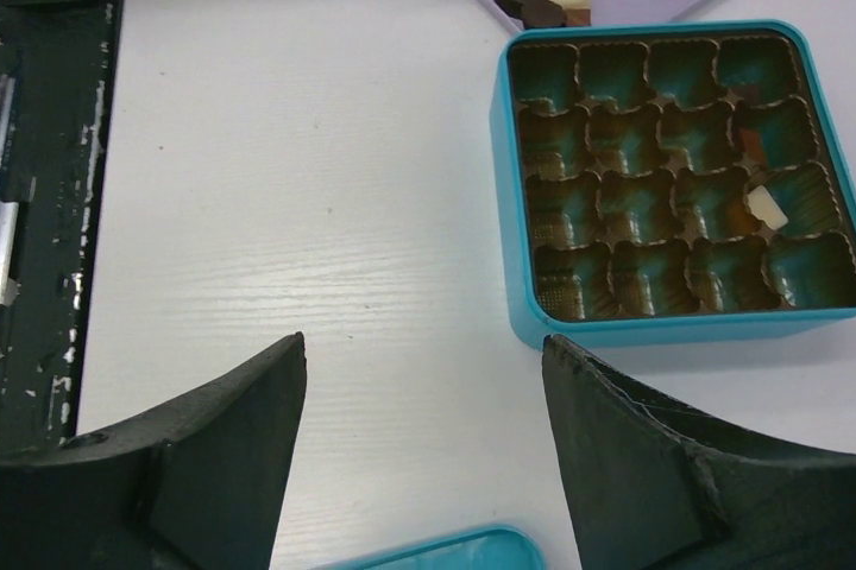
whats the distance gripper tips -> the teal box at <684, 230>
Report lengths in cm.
19.3
